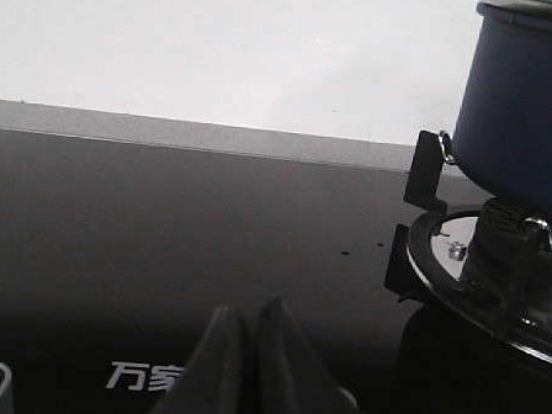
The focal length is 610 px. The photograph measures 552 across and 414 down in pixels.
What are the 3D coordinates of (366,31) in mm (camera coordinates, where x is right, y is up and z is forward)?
(82, 159, 546)

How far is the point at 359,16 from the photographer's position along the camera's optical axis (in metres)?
0.540

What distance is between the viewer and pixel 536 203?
27.6 cm

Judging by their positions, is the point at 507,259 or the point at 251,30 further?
the point at 251,30

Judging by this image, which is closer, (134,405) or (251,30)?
(134,405)

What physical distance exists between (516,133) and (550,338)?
0.094 m

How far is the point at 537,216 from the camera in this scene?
281mm

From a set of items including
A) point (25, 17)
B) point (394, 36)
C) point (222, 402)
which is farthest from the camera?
point (394, 36)

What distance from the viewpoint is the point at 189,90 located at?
21.61 inches

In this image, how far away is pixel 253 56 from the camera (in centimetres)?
54.3

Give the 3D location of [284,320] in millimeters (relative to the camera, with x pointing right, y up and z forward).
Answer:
(1, -18, 97)

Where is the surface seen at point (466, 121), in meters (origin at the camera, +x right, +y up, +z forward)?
(0.097, 0.044, 0.314)

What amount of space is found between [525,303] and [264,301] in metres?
0.123

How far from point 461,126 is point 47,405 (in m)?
0.235

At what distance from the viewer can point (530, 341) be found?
28.3 cm

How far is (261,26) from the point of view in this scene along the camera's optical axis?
533 millimetres

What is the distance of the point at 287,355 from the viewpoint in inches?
3.31

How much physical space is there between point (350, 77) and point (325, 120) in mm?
46

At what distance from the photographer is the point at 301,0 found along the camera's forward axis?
20.79 inches

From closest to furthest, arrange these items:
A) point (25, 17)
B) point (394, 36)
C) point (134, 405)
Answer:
point (134, 405)
point (25, 17)
point (394, 36)

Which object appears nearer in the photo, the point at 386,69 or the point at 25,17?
the point at 25,17

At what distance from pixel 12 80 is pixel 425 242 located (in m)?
0.386

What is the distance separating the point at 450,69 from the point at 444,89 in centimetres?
1.9
